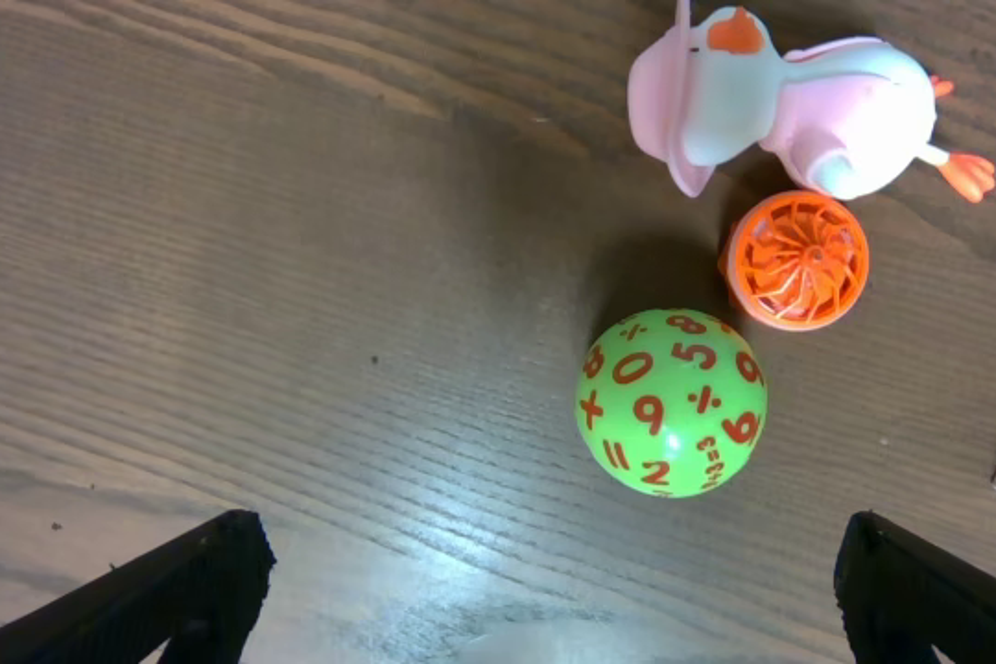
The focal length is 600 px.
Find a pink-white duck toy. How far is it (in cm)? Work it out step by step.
Pixel: (829, 102)
Edges: (629, 96), (933, 104)
Size in the image = sqrt((933 - 629)**2 + (104 - 96)**2) = 304 px
Physical size ~ 10.0 cm
Distance = focal length * physical size / size in the image = 600 * 10.0 / 304 = 19.7 cm
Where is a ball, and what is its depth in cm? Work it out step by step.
Pixel: (674, 380)
Edges: (578, 403), (766, 403)
Size in the image = 766 - 578 = 188 px
Physical size ~ 6.0 cm
Distance = focal length * physical size / size in the image = 600 * 6.0 / 188 = 19.1 cm
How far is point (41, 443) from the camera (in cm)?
25.3
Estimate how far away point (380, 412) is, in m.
0.250
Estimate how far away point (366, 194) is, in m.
0.246
